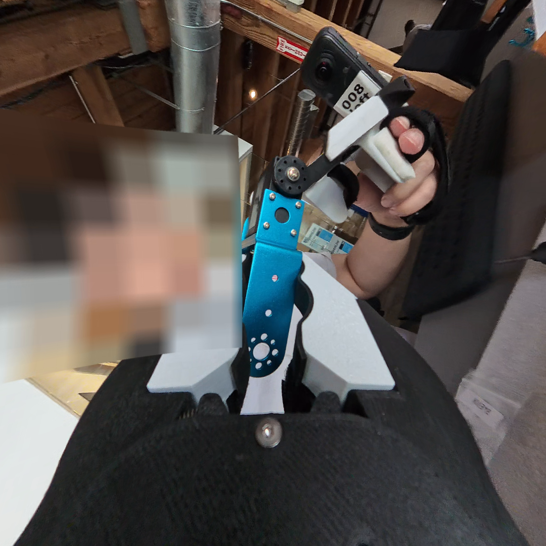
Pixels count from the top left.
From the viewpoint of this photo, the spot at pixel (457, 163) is 1.2 ft away.
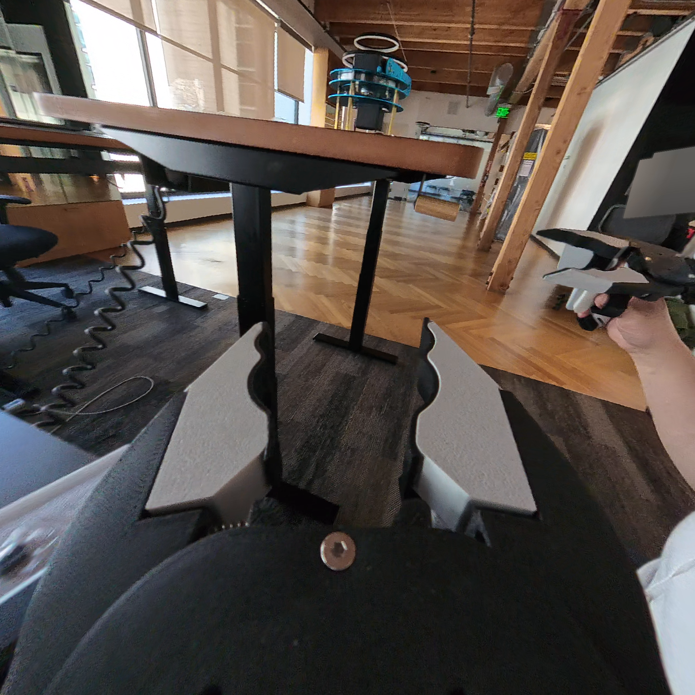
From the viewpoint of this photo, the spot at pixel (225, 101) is 13.8 ft away.
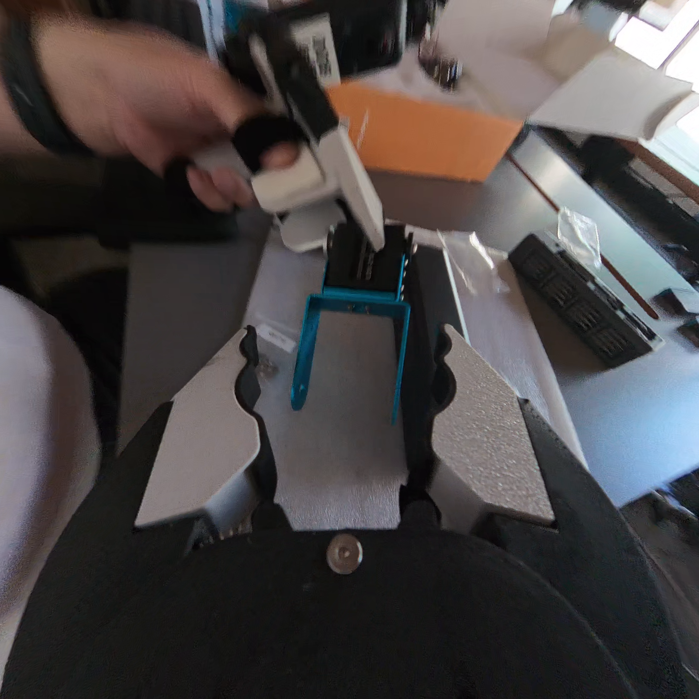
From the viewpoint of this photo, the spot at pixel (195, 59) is 0.5 ft away.
